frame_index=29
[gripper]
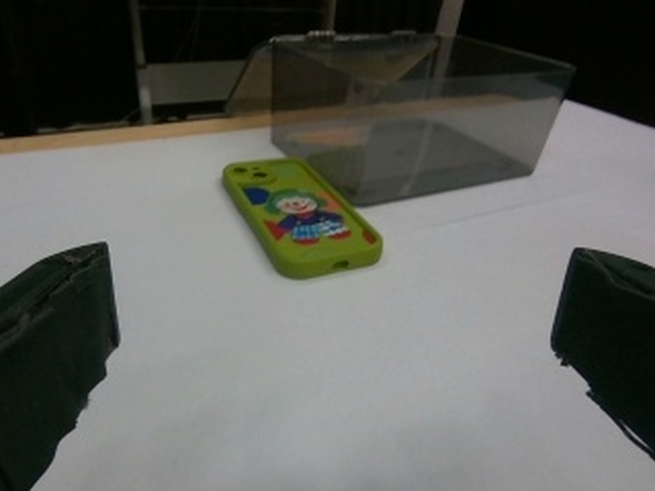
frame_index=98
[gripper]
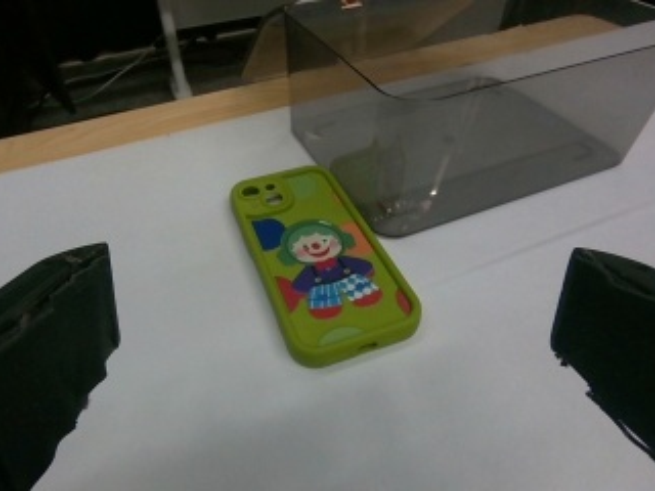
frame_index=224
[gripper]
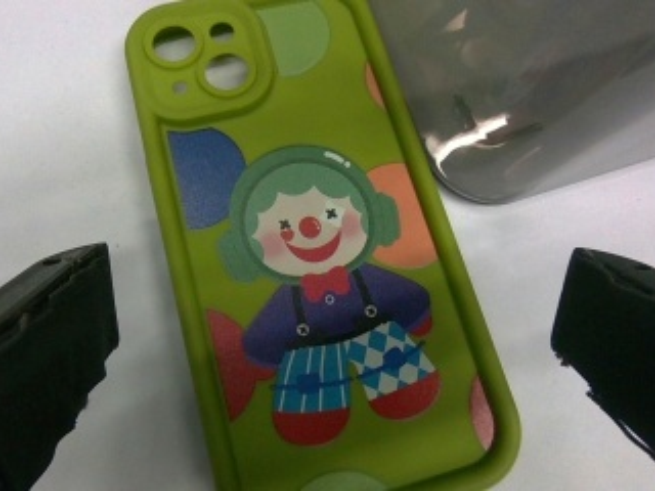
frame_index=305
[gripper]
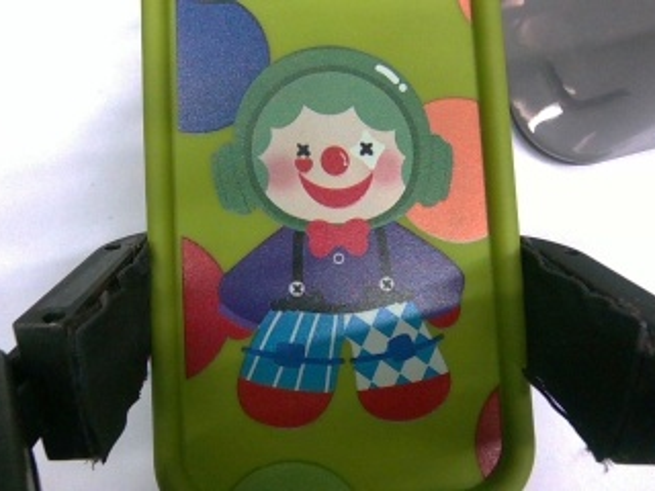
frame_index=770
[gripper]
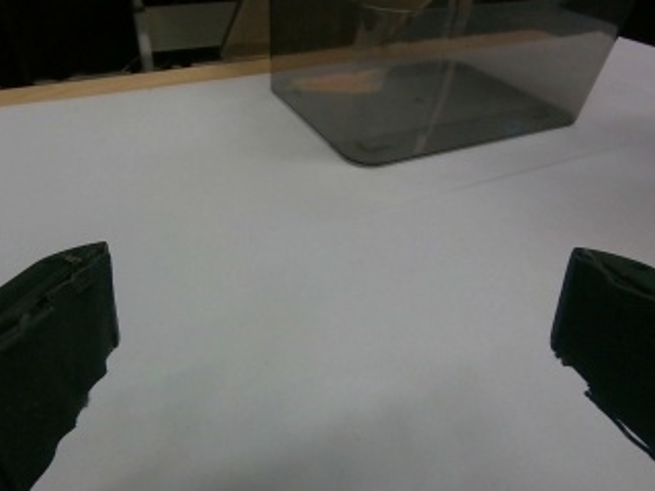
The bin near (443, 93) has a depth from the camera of 12 in.
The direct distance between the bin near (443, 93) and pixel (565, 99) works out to 5 in.
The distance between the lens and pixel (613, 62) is 21 in.
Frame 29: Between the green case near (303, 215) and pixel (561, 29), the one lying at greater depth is pixel (561, 29).
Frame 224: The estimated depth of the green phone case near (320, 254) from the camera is 5 in.
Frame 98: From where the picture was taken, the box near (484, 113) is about 10 in away.
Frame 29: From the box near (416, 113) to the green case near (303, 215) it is 4 in.
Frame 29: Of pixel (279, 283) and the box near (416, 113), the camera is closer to pixel (279, 283).
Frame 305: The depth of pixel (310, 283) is 3 in.
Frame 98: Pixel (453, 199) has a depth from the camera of 11 in.
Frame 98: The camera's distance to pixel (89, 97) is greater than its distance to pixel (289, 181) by 53 in.
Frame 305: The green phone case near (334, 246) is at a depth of 3 in.
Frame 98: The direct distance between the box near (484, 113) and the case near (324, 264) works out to 5 in.
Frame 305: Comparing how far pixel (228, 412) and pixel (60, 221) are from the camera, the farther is pixel (60, 221).
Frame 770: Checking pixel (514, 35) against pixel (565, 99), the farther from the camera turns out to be pixel (565, 99).
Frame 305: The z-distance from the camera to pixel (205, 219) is 3 in.
